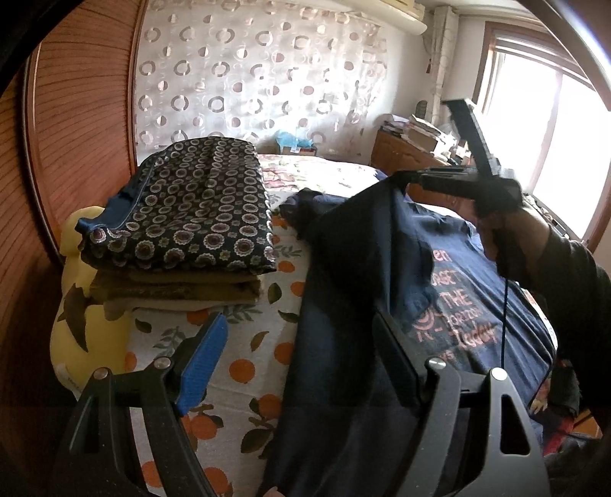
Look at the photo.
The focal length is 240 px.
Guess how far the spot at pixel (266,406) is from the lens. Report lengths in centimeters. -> 14.7 cm.
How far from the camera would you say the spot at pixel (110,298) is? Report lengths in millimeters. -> 167 mm.
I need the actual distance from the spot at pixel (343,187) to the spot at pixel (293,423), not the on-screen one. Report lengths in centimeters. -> 116.4 cm.
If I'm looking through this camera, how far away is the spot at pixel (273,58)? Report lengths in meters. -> 1.409 m.
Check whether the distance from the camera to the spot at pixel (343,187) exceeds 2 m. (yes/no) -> No.
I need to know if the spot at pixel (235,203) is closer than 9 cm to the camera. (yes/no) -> No.
